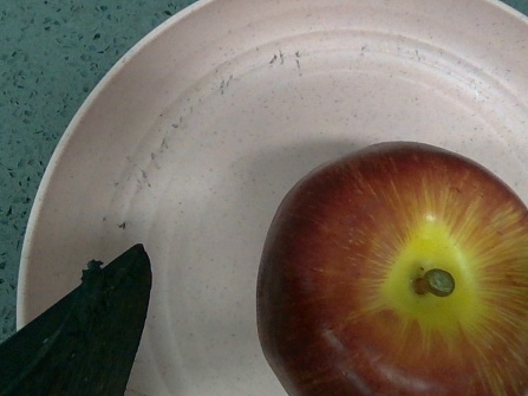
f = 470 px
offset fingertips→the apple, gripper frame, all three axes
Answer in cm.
That's 1.3 centimeters to the right, 1.1 centimeters down and 0.6 centimeters back.
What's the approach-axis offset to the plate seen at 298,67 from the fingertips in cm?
Looks like 10.4 centimeters.
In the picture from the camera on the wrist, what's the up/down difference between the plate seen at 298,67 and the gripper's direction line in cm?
1.2 centimeters up relative to the gripper axis.
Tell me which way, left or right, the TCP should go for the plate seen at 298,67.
Left, I think.
